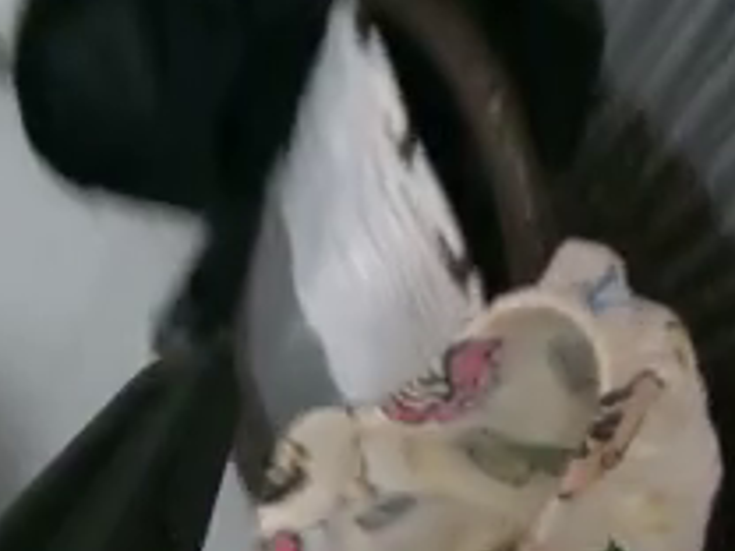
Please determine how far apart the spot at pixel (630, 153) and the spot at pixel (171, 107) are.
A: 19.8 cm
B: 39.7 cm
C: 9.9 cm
B
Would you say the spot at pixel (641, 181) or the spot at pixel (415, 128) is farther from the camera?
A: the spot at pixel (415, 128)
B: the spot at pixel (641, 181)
B
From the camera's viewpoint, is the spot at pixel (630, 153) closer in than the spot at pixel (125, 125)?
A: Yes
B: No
B
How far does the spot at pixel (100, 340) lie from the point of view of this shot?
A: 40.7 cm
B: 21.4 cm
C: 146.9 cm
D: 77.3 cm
D
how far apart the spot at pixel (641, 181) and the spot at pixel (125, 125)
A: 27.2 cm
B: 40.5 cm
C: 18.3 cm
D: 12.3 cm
B
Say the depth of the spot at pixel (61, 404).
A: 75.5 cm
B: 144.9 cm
A
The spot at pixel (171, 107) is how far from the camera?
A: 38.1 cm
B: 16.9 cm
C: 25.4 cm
A
